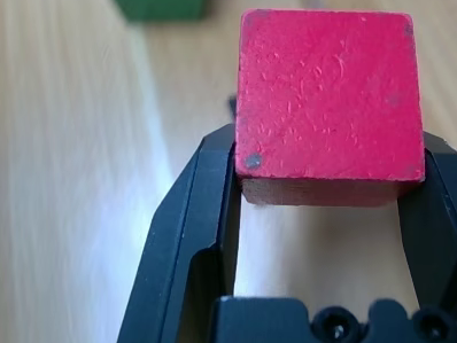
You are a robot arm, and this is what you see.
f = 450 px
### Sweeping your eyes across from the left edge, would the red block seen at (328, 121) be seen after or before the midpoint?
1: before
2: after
2

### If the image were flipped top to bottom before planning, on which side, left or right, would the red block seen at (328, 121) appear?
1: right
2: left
1

